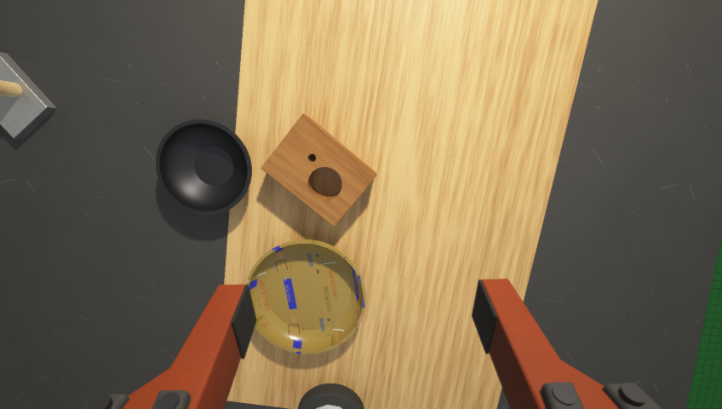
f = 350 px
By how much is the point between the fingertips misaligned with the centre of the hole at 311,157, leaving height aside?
62 mm

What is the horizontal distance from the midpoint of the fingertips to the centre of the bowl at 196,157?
173 mm

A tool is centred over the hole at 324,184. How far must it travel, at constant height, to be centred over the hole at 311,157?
31 mm

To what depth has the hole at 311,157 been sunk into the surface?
15 mm

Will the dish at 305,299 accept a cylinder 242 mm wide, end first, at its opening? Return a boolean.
false

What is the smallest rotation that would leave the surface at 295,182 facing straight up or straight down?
0 deg

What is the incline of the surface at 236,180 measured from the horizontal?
33 deg

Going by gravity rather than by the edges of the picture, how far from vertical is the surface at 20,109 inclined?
90 deg

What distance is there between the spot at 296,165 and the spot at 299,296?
169 mm

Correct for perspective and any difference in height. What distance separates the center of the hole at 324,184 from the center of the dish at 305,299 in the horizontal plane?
140 mm

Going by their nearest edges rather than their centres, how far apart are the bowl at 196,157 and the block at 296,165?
11 mm

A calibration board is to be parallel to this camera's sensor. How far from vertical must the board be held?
79 deg

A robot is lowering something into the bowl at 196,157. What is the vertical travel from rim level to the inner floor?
27 mm

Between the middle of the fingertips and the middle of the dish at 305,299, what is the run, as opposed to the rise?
150 mm

